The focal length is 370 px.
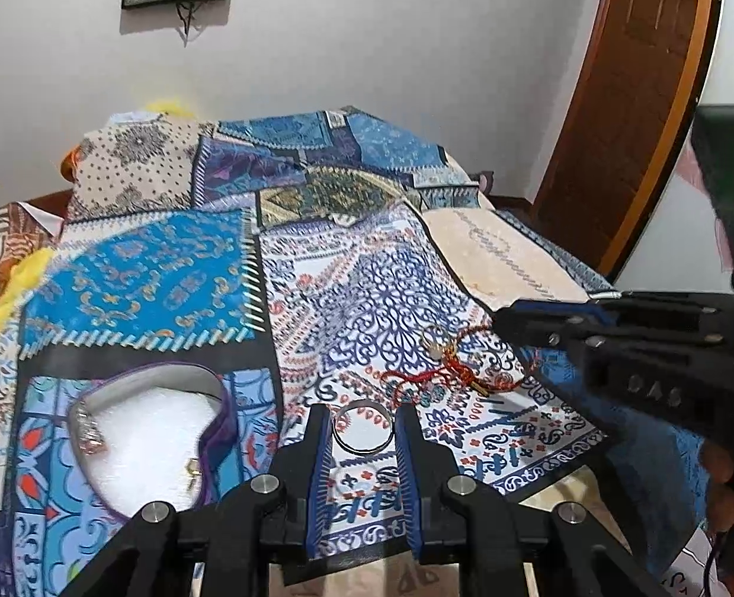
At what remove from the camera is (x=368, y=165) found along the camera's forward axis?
26.90 inches

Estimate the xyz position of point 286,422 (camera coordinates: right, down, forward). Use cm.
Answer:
(-4.3, 6.5, 18.1)

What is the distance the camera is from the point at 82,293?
23.2cm

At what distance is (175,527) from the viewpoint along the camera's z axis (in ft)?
0.19

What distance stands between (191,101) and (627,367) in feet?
5.02

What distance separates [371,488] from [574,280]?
13.33 inches

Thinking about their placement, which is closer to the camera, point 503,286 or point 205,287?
point 205,287

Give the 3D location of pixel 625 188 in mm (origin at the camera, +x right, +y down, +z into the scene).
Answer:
(1319, -590, 1460)

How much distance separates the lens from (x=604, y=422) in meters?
0.16

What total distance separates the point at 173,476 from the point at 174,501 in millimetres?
15

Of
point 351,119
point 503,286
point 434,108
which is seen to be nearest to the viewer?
point 503,286

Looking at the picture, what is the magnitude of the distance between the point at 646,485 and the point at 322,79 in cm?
159.1

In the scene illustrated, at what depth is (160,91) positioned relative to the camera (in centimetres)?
106.1

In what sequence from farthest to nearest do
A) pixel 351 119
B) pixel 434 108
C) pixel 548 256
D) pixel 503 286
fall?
pixel 434 108 → pixel 351 119 → pixel 548 256 → pixel 503 286

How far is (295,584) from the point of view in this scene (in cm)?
10.4

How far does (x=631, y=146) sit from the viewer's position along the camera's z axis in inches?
54.29

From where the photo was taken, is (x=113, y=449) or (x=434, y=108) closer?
(x=113, y=449)

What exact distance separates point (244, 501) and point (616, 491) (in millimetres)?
162

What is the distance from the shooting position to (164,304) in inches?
10.41

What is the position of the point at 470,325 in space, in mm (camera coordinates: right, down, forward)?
(72, 18, 246)

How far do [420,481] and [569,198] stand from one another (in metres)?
2.24

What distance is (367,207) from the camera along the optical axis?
1.642 ft

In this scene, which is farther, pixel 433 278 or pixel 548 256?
pixel 548 256
